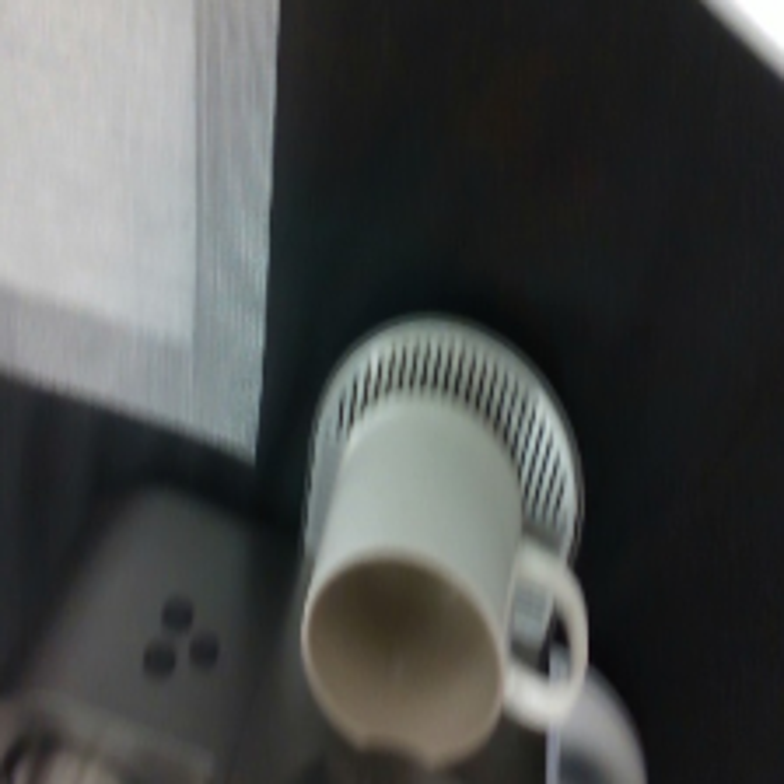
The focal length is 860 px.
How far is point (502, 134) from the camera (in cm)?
41.0
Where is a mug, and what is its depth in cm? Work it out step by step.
Position in the image: (421, 554)
Endpoints: (302, 626), (521, 542)
Size in pixels = √((521 − 302)² + (626 − 542)²) = 235 px
Physical size ≈ 11.0 cm
Depth = focal length × physical size / size in pixels = 860 × 11.0 / 235 = 40.3 cm
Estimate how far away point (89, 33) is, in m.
0.432
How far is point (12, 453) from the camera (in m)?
0.543
